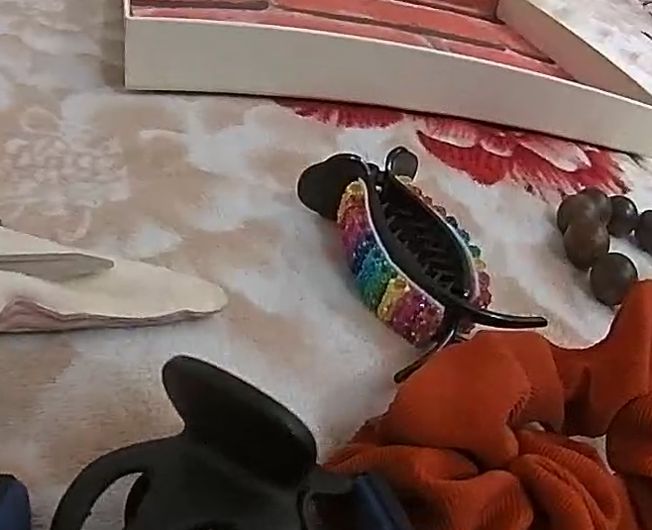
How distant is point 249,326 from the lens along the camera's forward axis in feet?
0.560

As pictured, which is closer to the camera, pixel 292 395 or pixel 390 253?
pixel 292 395

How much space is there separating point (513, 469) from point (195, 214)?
13.5 cm

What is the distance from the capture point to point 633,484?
12.0cm

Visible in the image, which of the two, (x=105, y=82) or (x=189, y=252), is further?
(x=105, y=82)

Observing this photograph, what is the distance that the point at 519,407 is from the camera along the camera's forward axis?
0.414 feet

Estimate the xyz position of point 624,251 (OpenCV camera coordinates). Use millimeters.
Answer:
(140, -10, 262)

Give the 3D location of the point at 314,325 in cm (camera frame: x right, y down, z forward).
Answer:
(-0.3, 1.7, 17.8)

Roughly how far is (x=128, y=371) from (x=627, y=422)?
0.122 m

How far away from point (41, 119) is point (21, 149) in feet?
0.083

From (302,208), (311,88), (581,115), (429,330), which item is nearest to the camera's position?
(429,330)

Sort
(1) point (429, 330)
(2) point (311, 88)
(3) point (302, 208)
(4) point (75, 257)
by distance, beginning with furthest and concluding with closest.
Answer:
1. (2) point (311, 88)
2. (3) point (302, 208)
3. (1) point (429, 330)
4. (4) point (75, 257)

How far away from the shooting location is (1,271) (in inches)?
5.57

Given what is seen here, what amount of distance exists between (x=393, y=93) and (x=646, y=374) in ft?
0.662

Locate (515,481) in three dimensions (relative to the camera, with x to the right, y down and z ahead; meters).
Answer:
(0.038, 0.040, 0.110)

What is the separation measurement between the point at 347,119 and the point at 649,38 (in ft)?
2.097

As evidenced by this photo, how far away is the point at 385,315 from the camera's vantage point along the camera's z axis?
0.608ft

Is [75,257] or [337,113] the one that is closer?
[75,257]

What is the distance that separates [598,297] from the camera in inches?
8.68

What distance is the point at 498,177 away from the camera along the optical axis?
10.81 inches

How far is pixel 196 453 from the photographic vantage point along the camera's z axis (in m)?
0.104

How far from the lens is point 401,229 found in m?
0.194
